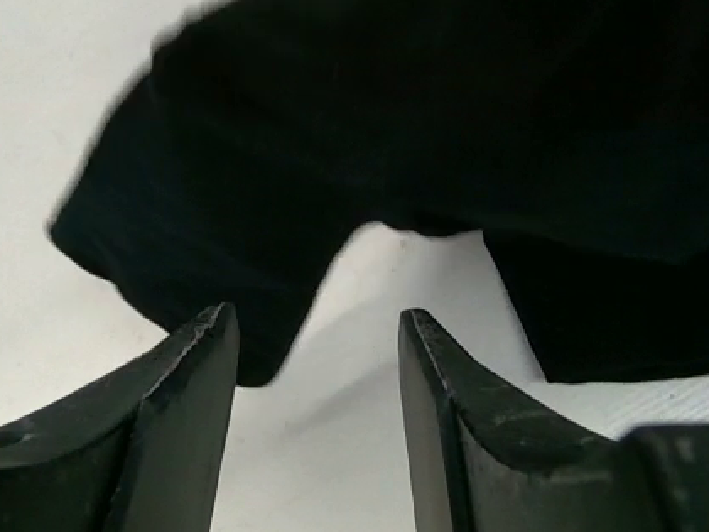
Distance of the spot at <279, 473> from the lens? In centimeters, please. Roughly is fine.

44 centimeters.

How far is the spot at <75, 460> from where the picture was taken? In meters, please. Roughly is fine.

Close to 0.07 meters.

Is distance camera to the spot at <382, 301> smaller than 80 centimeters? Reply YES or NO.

YES

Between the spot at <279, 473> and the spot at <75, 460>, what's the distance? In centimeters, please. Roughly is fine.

Around 39 centimeters, point to point.

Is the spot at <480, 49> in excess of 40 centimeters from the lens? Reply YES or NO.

NO

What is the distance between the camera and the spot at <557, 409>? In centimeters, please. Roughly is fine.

Close to 42 centimeters.

